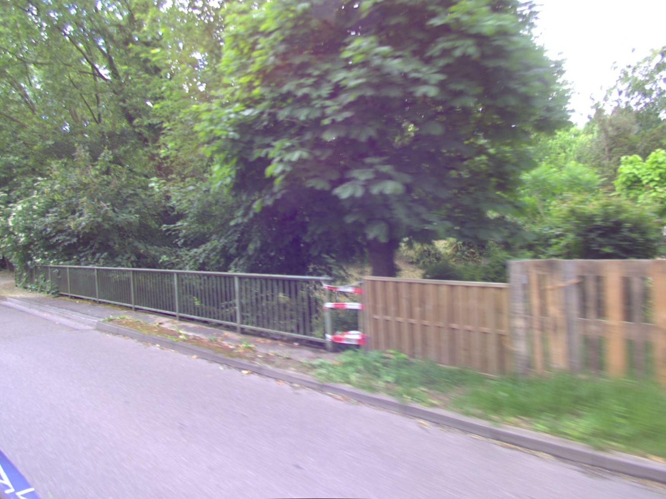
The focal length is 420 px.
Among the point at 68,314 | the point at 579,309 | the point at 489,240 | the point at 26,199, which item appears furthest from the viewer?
the point at 26,199

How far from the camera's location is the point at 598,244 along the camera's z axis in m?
6.79

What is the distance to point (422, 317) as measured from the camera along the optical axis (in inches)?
648

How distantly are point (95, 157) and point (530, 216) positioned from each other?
15.3 metres

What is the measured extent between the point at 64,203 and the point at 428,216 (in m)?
12.8

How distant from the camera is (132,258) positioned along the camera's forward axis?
43.0ft

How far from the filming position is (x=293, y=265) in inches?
337

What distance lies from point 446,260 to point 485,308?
403 cm

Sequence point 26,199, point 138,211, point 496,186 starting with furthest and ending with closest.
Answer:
point 26,199 → point 138,211 → point 496,186

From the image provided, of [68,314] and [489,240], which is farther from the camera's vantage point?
[68,314]

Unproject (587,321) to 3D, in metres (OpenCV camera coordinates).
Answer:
(2.28, 0.63, 3.78)

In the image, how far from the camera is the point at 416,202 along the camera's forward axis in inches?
208

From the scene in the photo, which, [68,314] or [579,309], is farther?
[68,314]

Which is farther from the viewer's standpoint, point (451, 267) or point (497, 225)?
point (451, 267)

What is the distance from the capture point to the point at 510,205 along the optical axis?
5731 mm

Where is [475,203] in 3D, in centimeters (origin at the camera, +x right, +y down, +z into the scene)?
(208, -65, 612)

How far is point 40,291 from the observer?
14494 millimetres

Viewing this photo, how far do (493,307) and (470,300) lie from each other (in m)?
0.24

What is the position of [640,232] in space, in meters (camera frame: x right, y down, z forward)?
(4.80, -0.25, 6.63)

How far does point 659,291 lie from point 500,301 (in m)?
1.27

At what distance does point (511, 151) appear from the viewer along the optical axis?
19.5ft

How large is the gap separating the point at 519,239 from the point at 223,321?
1331cm

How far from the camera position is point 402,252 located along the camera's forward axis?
6.49 meters
